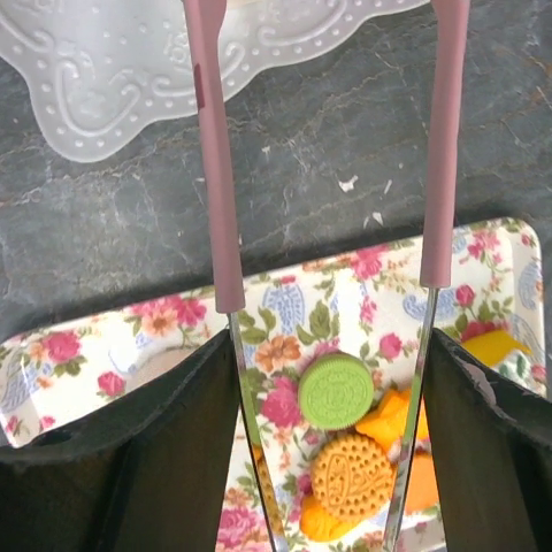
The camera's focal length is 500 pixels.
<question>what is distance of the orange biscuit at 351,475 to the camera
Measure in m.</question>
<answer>0.287 m</answer>
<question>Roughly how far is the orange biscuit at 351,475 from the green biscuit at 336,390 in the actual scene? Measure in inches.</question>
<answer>2.0 in</answer>
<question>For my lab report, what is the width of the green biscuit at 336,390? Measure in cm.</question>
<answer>4.4 cm</answer>
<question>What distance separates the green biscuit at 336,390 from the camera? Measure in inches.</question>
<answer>11.1 in</answer>
